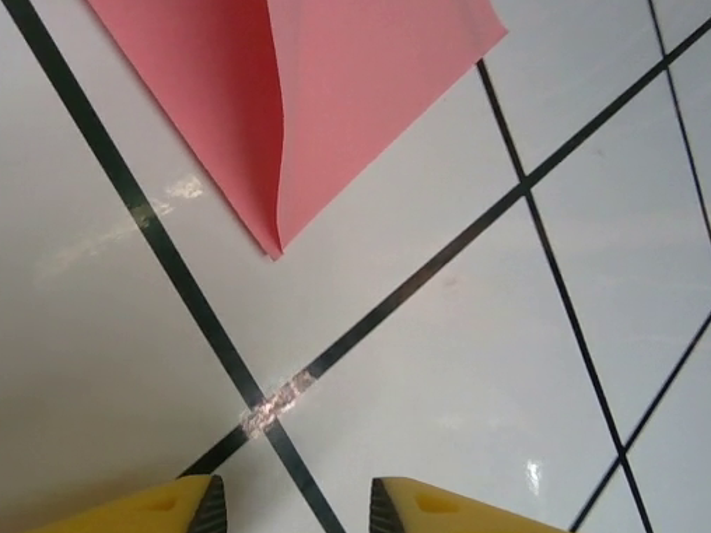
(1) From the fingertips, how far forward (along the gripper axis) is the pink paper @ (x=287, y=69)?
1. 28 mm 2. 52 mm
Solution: 2. 52 mm
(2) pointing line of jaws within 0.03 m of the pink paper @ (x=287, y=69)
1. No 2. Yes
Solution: 1. No
